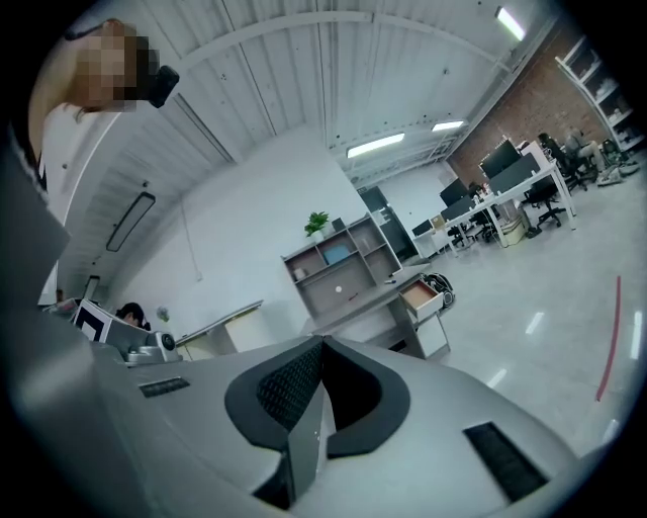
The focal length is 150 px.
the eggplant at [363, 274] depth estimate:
not in view
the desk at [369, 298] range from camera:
0.96 m
